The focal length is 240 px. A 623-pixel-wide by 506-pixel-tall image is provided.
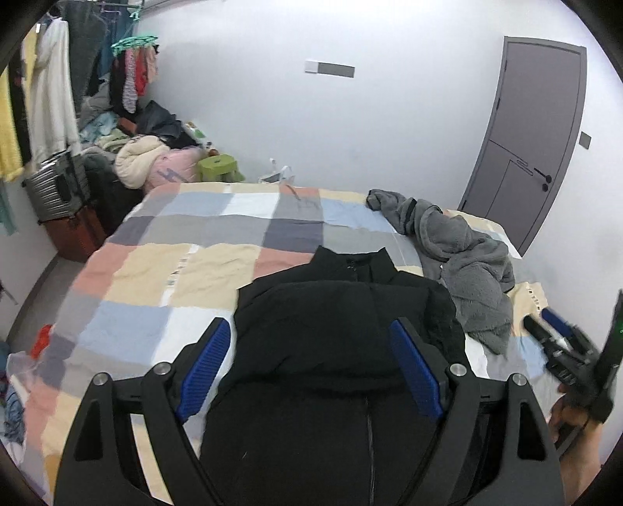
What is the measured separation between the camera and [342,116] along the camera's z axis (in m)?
1.480

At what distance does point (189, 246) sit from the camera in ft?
2.088

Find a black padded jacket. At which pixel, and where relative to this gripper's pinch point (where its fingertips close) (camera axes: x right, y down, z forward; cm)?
[342, 335], offset (5.4, 9.4, 24.6)

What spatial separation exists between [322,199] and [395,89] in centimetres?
118.2

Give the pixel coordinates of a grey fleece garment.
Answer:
[463,264]

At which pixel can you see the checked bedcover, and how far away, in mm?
[155, 280], 535 mm

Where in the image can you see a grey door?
(533,148)

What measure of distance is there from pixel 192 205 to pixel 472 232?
98.9cm

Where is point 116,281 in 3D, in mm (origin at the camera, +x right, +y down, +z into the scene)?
(-538, 68, 507)

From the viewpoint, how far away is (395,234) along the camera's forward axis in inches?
30.62

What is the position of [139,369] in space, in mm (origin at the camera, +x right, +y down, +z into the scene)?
(-345, 228, 356)

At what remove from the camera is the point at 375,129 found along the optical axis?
1534mm

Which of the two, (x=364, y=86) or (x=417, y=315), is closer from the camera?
(x=417, y=315)

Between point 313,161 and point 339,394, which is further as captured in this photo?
point 313,161

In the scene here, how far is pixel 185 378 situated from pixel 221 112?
1.846 metres

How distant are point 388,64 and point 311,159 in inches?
37.20

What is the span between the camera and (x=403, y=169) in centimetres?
173.0

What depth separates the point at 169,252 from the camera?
611mm

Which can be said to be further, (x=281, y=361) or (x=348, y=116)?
(x=348, y=116)

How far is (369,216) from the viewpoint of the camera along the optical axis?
839mm

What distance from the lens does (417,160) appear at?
5.466ft
